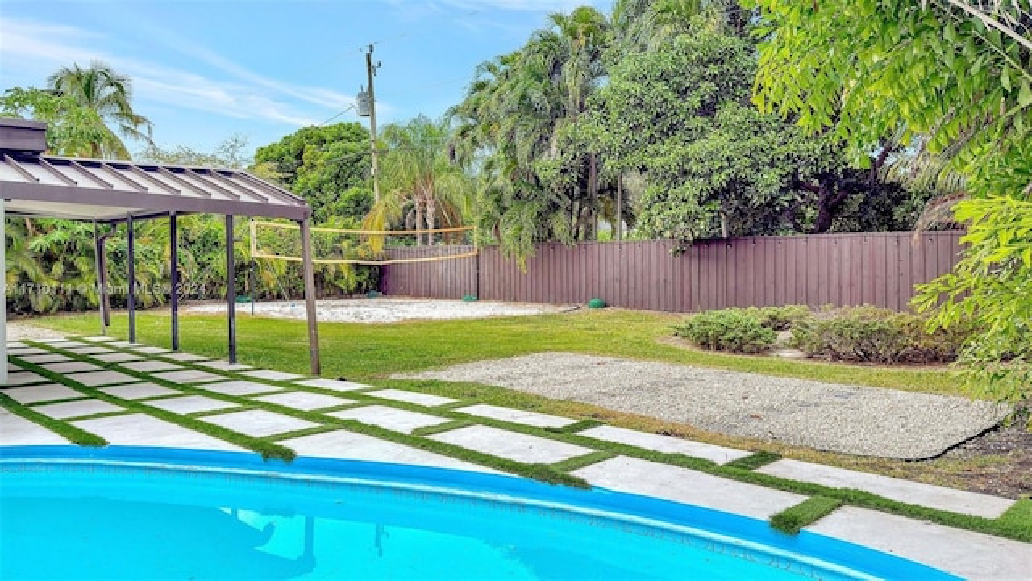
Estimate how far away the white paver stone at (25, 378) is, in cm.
617.2
